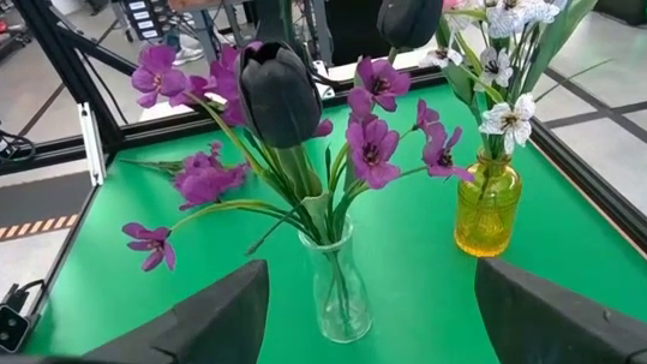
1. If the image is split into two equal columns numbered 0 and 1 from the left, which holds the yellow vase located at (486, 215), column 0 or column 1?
column 1
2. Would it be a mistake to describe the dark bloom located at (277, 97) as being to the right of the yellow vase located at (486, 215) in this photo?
yes
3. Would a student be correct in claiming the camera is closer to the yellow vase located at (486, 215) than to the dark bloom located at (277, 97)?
no
